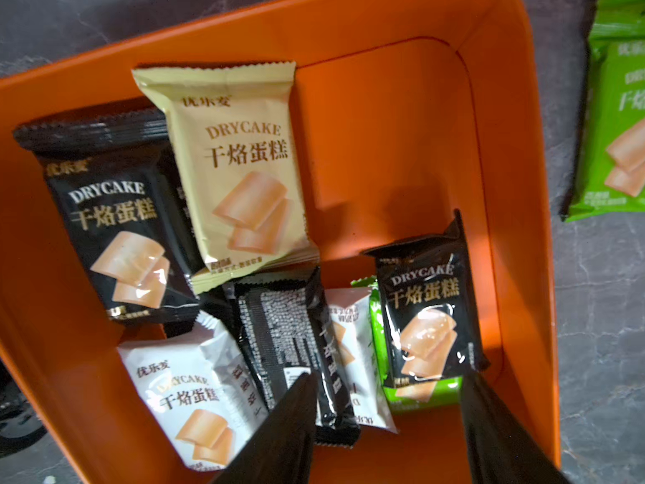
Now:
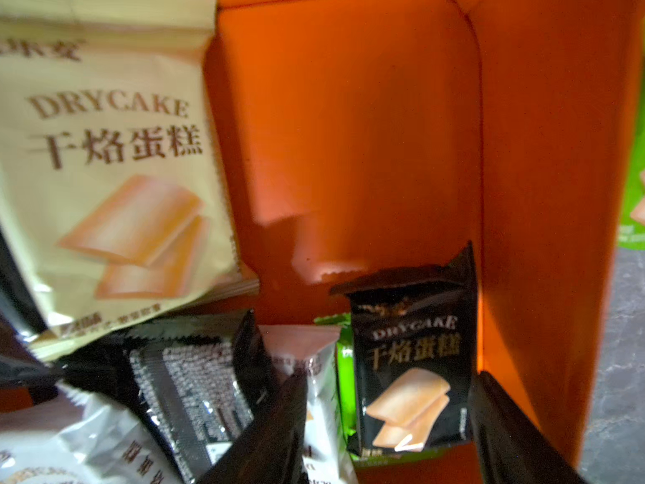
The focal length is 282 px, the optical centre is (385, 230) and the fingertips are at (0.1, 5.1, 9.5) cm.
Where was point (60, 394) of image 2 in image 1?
[196, 325]
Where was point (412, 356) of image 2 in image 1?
[423, 298]
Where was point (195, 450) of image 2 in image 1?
[276, 371]
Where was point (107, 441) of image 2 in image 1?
[224, 359]
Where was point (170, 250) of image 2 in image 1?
[268, 221]
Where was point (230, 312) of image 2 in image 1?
[302, 270]
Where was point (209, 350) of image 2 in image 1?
[291, 293]
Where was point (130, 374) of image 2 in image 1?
[238, 312]
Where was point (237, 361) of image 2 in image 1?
[308, 302]
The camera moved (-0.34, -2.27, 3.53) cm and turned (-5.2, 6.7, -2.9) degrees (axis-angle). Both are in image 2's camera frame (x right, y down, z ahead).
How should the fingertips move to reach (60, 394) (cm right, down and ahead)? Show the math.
Match in image 1: (196, 325)
Lens distortion: small
With the camera's turn undone = (196, 325) rotated by (5.2, -6.7, 2.9) degrees = (145, 294)
Parallax in y = 294 − 394 = -100 px
Pixels from centre = 294 − 230 = 64 px
Depth = (focal length × move down − pixels from centre × move ahead) ÷ parallax = (282 × (-2.27) − 64 × 3.53) ÷ (-100) = (-640.14 − 225.92) ÷ (-100) = -866.06 ÷ (-100) = 8.7 cm
Right of the camera ≈ -10.0 cm
Down from the camera ≈ 4.7 cm
Offset = (right, down, depth) − fingertips = (-10.0, 4.7, 8.7) − (0.1, 5.1, 9.5) = (-10.1, -0.4, -0.8) cm
Between the fingers? no
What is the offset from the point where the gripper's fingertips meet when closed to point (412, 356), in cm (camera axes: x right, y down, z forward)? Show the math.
Match in image 1: (423, 298)
Lens distortion: small
With the camera's turn undone = (423, 298) rotated by (5.2, -6.7, 2.9) degrees = (387, 272)
Parallax in y = 272 − 356 = -84 px
Pixels from centre = 272 − 230 = 42 px
Depth = (focal length × move down − pixels from centre × move ahead) ÷ parallax = (282 × (-2.27) − 42 × 3.53) ÷ (-84) = (-640.14 − 148.26) ÷ (-84) = -788.4 ÷ (-84) = 9.4 cm
Right of the camera ≈ 0.9 cm
Down from the camera ≈ 3.9 cm
Offset = (right, down, depth) − fingertips = (0.9, 3.9, 9.4) − (0.1, 5.1, 9.5) = (0.8, -1.2, -0.1) cm
Between the fingers? maybe
